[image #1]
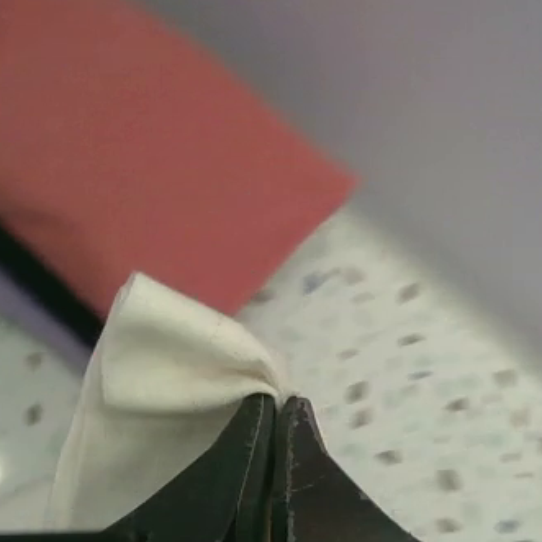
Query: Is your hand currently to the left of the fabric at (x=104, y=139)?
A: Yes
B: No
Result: B: No
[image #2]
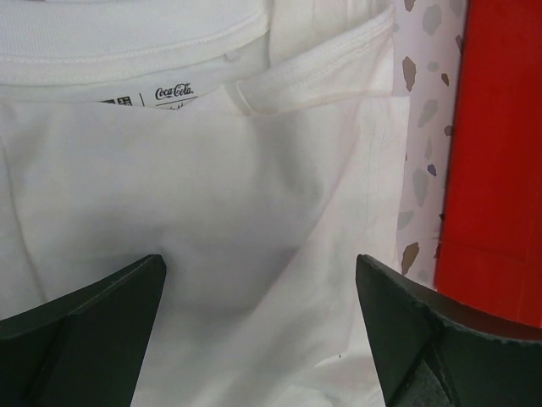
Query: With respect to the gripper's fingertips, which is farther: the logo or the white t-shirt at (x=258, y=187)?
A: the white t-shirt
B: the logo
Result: B: the logo
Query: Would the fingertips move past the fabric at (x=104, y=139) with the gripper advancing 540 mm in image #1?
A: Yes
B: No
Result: A: Yes
